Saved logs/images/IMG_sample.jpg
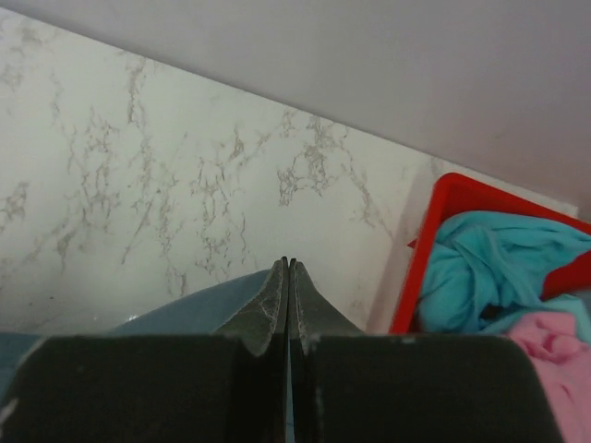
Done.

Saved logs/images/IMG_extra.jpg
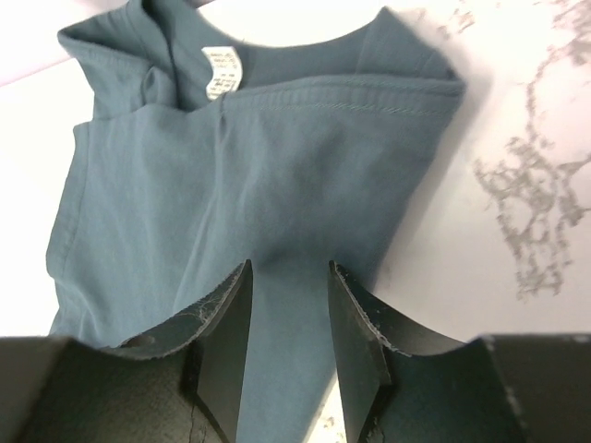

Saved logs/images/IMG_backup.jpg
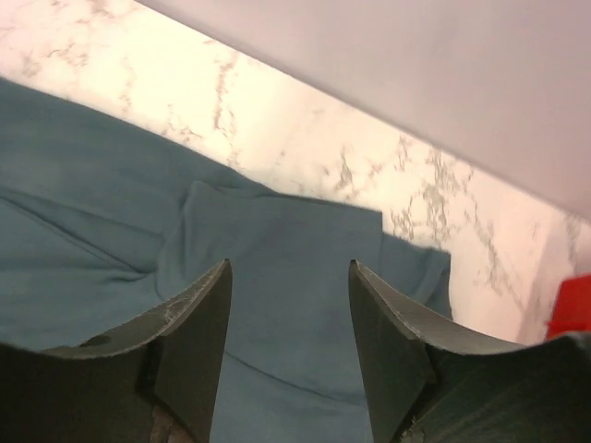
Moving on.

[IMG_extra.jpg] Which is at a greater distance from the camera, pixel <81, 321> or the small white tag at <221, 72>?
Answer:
pixel <81, 321>
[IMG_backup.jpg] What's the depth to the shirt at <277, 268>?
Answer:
about 34.0 centimetres
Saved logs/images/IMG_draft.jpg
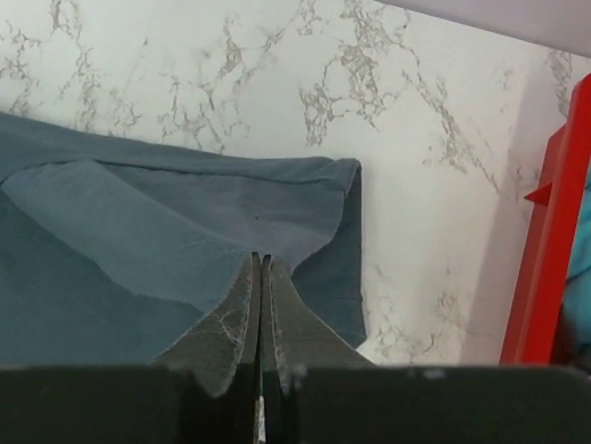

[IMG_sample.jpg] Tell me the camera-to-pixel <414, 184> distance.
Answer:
about 46.8 centimetres
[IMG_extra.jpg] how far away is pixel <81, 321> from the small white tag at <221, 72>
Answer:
about 20.6 centimetres
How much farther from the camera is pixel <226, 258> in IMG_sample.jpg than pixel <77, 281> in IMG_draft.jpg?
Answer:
7.3 centimetres
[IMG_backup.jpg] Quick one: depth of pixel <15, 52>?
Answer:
about 37.8 centimetres
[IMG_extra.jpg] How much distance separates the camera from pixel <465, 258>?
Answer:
about 12.7 centimetres
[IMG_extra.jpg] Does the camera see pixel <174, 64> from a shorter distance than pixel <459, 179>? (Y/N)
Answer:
N
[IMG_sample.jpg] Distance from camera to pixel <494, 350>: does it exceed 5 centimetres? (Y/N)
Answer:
N
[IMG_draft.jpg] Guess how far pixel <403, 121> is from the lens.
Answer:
about 40.2 centimetres
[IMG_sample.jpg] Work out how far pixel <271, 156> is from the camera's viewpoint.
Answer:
about 46.6 centimetres
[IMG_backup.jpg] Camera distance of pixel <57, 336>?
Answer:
about 30.8 centimetres
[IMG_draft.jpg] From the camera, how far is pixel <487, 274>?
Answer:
about 37.9 centimetres
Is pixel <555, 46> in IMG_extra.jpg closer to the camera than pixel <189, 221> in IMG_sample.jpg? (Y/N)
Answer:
Y
